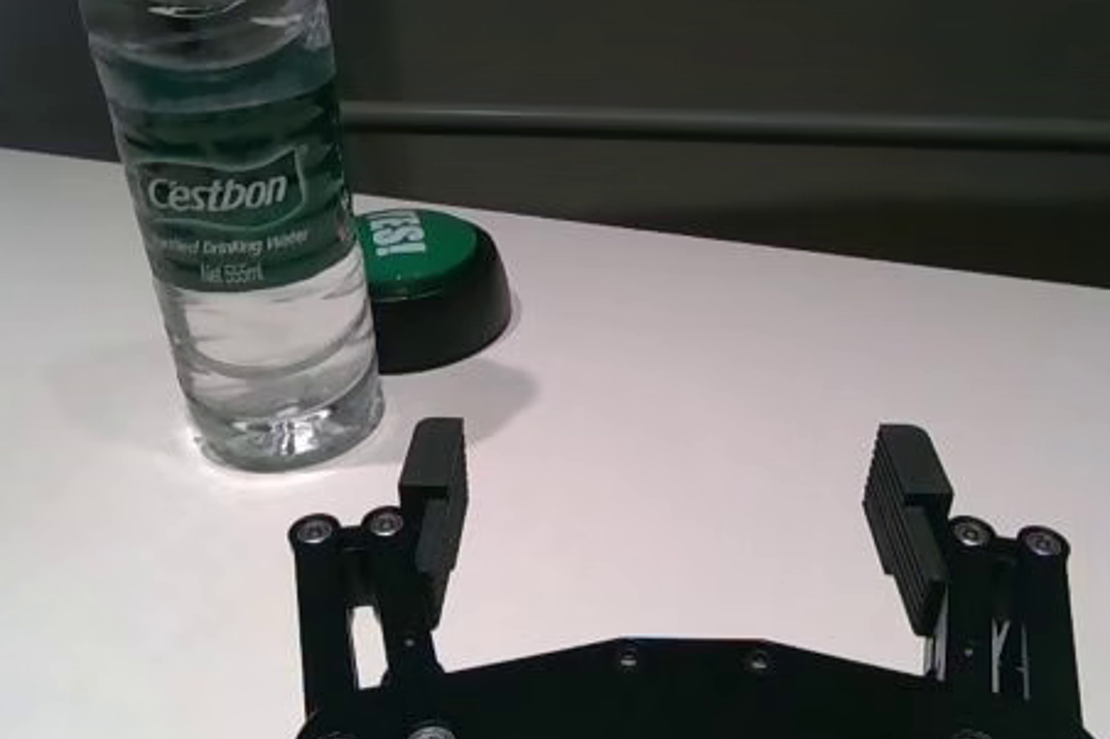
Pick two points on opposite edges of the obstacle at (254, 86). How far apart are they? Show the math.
Real size ~ 5.9 cm
Endpoints: (110, 116), (334, 71)
Size in pixels = sqrt((334 - 110)**2 + (116 - 71)**2) = 228 px
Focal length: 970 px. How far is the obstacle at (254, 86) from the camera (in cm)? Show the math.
Depth = focal length * real size / size in pixels = 970 * 5.9 / 228 = 25.1 cm
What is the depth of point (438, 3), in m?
0.89
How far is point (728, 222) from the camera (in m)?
0.98
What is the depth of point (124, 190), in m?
0.51
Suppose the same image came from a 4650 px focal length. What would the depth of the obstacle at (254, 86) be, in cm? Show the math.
Depth = focal length * real size / size in pixels = 4650 * 5.9 / 228 = 120.3 cm
